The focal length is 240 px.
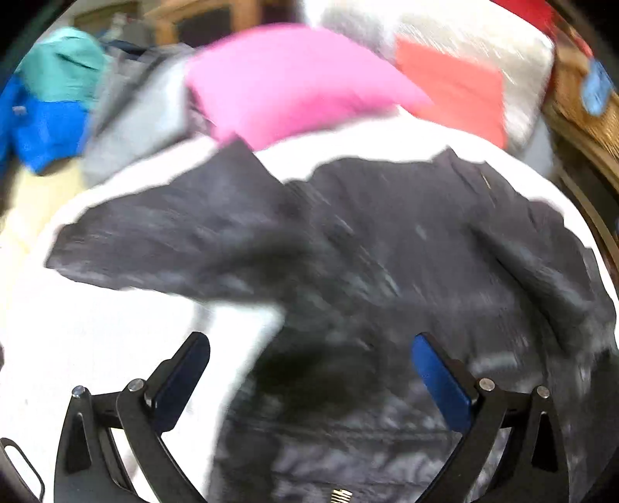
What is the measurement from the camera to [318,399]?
0.129 meters

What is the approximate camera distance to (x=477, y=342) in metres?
0.148

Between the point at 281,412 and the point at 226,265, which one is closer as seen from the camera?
the point at 281,412

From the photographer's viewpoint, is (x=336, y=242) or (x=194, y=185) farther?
(x=194, y=185)

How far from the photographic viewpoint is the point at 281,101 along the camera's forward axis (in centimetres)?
29.8

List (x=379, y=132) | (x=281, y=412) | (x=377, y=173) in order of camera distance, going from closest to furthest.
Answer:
1. (x=281, y=412)
2. (x=377, y=173)
3. (x=379, y=132)

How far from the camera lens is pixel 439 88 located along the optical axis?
0.513 m

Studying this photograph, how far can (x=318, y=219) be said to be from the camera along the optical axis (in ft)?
0.654

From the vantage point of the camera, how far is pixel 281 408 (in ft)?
0.409

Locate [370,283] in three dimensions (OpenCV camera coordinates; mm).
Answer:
(47, 14, 181)

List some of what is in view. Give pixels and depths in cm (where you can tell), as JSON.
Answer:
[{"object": "large black quilted jacket", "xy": [387, 252], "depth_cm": 20.2}, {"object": "wicker basket", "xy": [580, 112]}, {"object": "white bedspread", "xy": [96, 341]}, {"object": "pink pillow", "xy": [293, 81], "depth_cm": 29.5}, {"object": "red pillow", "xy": [452, 89], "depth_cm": 49.9}]

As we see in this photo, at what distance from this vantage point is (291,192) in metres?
0.222

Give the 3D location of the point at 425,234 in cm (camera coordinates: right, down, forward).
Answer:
(11.6, -3.2, 21.7)

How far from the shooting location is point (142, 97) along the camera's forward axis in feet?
1.114

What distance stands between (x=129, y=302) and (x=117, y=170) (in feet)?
1.139

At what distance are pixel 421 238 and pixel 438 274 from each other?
4.3 cm

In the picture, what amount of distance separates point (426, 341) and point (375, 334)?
0.063m

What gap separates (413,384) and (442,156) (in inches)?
13.83
